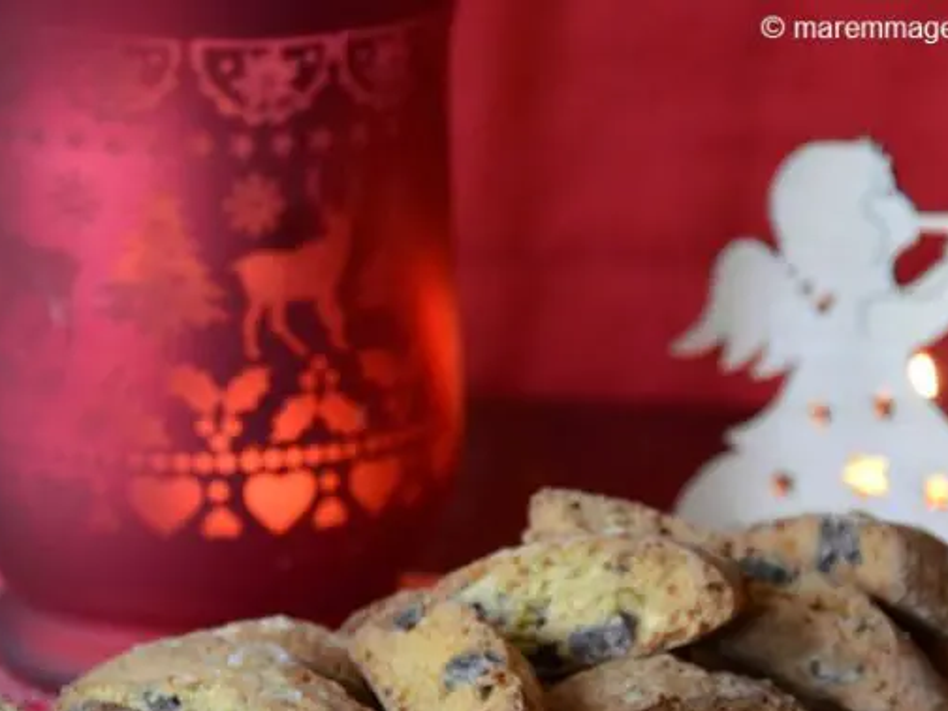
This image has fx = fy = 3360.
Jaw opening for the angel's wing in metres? 0.023
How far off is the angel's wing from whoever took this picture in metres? 0.743
